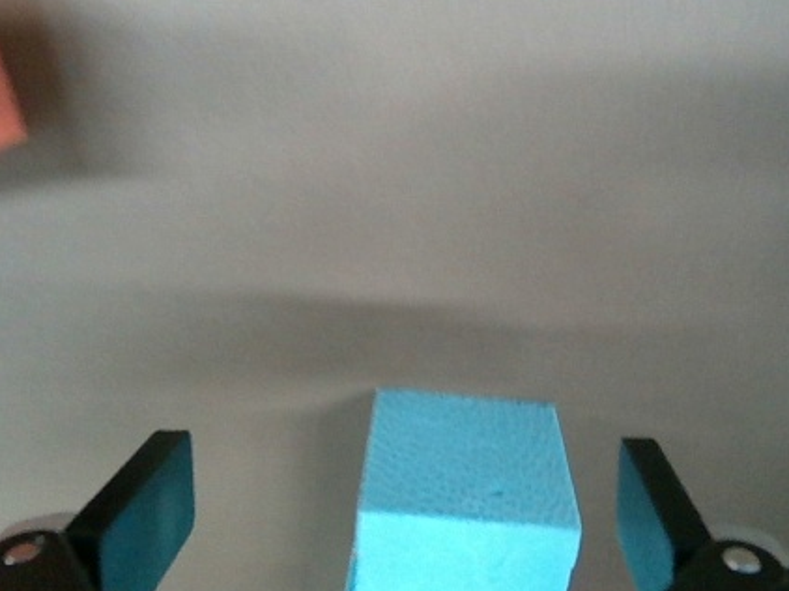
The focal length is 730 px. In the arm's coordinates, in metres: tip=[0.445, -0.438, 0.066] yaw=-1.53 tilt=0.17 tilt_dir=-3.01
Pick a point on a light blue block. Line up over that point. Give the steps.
Light blue block: pixel (464, 511)
Going straight down, the gripper lands at: (416, 334)
Gap right in the image ≈ 0.014 m
Gap up in the image ≈ -0.027 m
Image right, in the arm's axes = (cos(yaw), sin(yaw)) = (cos(-1.53), sin(-1.53)) = (0.041, -0.999)
Image up, in the arm's axes = (-sin(yaw), cos(yaw)) = (0.999, 0.041)
Move = gap right × image right + gap up × image up = 0.014 × (0.041, -0.999) + (-0.027) × (0.999, 0.041) = (-0.026, -0.015) m
New position = tip + move = (0.445, -0.438) + (-0.026, -0.015) = (0.419, -0.453) m
Distance to move = √((-0.026)² + (-0.015)²) = 0.030 m
Already lined up (within 0.02 m)? 0.030 ≥ 0.02, so no
